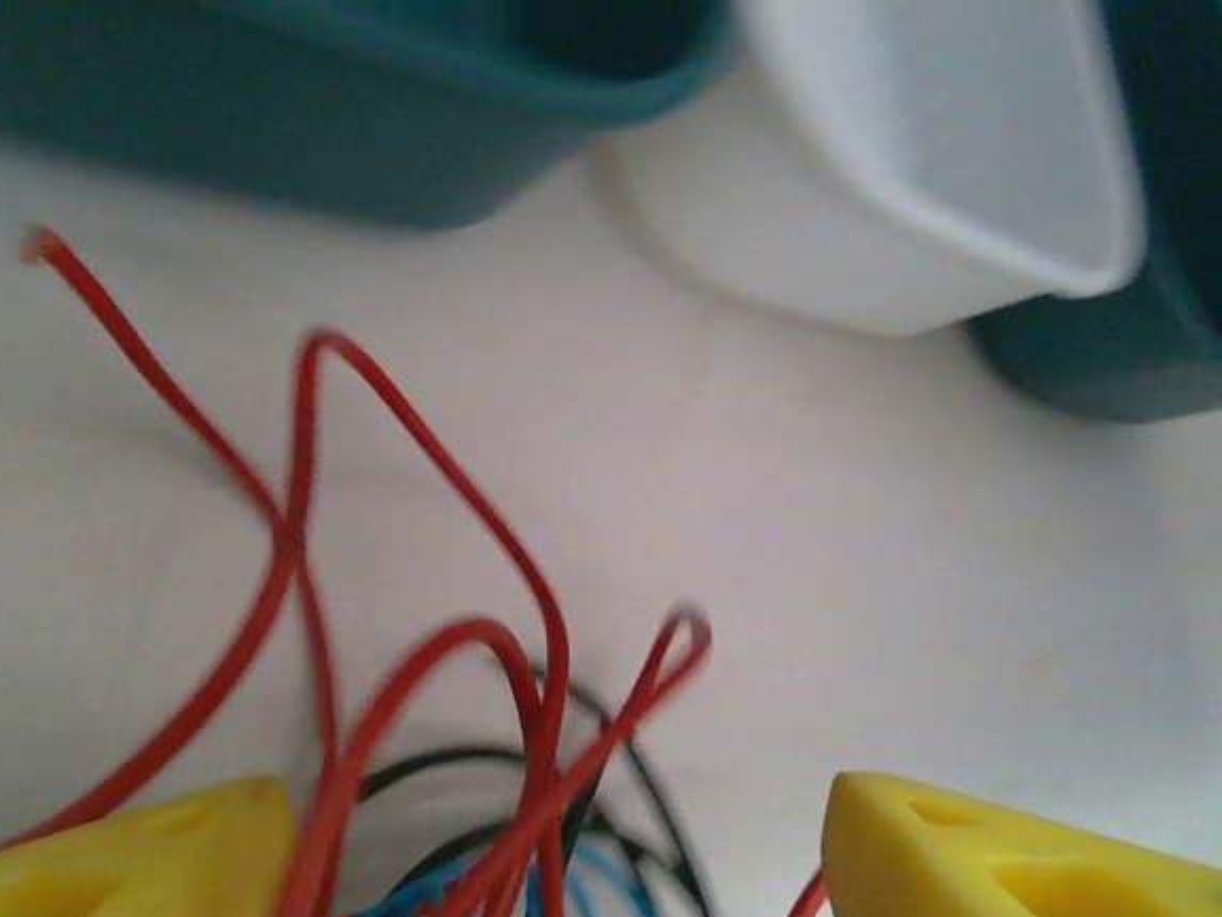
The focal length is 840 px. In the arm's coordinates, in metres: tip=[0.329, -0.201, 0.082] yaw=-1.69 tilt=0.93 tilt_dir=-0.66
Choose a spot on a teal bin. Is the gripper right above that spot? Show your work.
Teal bin: at (1129, 354)
Where the gripper would land: (347, 803)
Offset right in the picture ≈ 0.236 m
Offset up in the picture ≈ 0.133 m
Picture right, in the arm's axes = (cos(yaw), sin(yaw)) = (cos(-1.69), sin(-1.69)) = (-0.119, -0.993)
Picture up, in the arm's axes = (-sin(yaw), cos(yaw)) = (0.993, -0.119)
Move = offset right × picture right + offset up × picture up = 0.236 × (-0.119, -0.993) + 0.133 × (0.993, -0.119) = (0.104, -0.250) m
New position = tip + move = (0.329, -0.201) + (0.104, -0.250) = (0.433, -0.451) m
Length of the move = √(0.104² + (-0.250)²) = 0.271 m
Lined up (within 0.02 m)? 0.271 ≥ 0.02, so no
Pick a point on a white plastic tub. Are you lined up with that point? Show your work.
White plastic tub: at (833, 147)
Where the gripper would land: (347, 803)
Offset right in the picture ≈ 0.065 m
Offset up in the picture ≈ 0.122 m
Picture right, in the arm's axes = (cos(yaw), sin(yaw)) = (cos(-1.69), sin(-1.69)) = (-0.119, -0.993)
Picture up, in the arm's axes = (-sin(yaw), cos(yaw)) = (0.993, -0.119)
Move = offset right × picture right + offset up × picture up = 0.065 × (-0.119, -0.993) + 0.122 × (0.993, -0.119) = (0.113, -0.079) m
New position = tip + move = (0.329, -0.201) + (0.113, -0.079) = (0.442, -0.280) m
Length of the move = √(0.113² + (-0.079)²) = 0.138 m
Lined up (within 0.02 m)? 0.138 ≥ 0.02, so no
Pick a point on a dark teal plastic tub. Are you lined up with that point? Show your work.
Dark teal plastic tub: at (386, 111)
Where the gripper would land: (347, 803)
Offset right in the picture ≈ -0.019 m (as if seen from straight overhead; perspective puts the point's pixel right of the landing spot)
Offset up in the picture ≈ 0.102 m
Picture right, in the arm's axes = (cos(yaw), sin(yaw)) = (cos(-1.69), sin(-1.69)) = (-0.119, -0.993)
Picture up, in the arm's axes = (-sin(yaw), cos(yaw)) = (0.993, -0.119)
Move = offset right × picture right + offset up × picture up = -0.019 × (-0.119, -0.993) + 0.102 × (0.993, -0.119) = (0.104, 0.007) m
New position = tip + move = (0.329, -0.201) + (0.104, 0.007) = (0.433, -0.194) m
Length of the move = √(0.104² + 0.007²) = 0.104 m
Lined up (within 0.02 m)? 0.104 ≥ 0.02, so no
